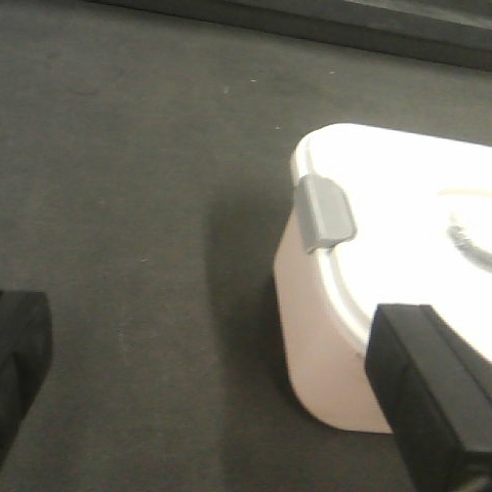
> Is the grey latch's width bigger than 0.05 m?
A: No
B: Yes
A: No
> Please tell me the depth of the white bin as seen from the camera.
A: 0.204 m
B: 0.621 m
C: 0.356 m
C: 0.356 m
